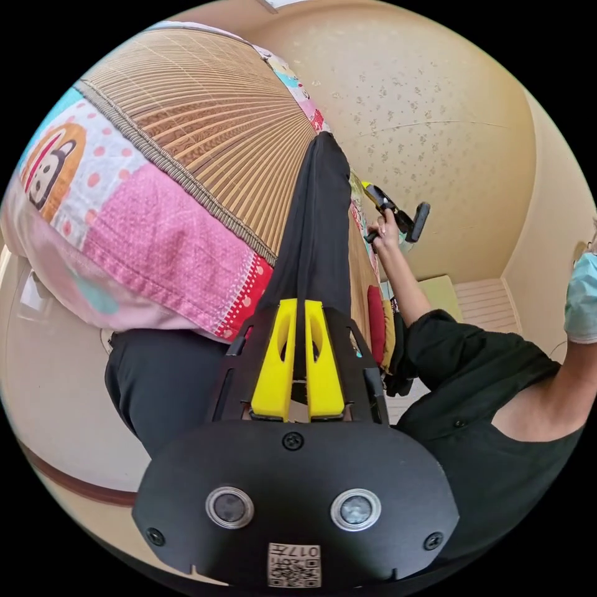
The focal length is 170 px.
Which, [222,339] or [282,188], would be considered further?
[282,188]

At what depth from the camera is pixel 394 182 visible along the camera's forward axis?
1.44m

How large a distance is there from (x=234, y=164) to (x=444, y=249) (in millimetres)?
3009

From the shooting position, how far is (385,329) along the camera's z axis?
0.83 meters

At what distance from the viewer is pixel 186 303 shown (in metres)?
0.13

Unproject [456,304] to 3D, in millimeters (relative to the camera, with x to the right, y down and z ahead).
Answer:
(2534, -15, 2225)

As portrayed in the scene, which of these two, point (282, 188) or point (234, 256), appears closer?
point (234, 256)

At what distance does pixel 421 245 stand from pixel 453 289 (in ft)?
3.49

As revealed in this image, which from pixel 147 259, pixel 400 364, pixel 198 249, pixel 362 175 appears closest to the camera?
pixel 147 259

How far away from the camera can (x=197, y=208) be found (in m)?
0.12

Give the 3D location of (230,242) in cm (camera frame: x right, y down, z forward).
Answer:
(-6.5, -5.7, 14.5)

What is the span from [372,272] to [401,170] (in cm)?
120.2

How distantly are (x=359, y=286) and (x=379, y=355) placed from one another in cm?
33.8

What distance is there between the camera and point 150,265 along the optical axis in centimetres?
9.3

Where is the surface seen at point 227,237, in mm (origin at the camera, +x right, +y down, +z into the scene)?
(-67, -61, 143)

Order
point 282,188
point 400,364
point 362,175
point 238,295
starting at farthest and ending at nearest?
1. point 362,175
2. point 400,364
3. point 282,188
4. point 238,295

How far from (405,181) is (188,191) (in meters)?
2.13

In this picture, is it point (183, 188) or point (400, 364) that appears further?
point (400, 364)

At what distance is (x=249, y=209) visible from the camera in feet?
0.57

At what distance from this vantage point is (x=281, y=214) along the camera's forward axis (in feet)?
0.78

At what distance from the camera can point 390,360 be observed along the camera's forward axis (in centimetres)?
76.9

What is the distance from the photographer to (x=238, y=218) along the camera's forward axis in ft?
0.52

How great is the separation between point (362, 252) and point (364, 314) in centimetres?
52.9
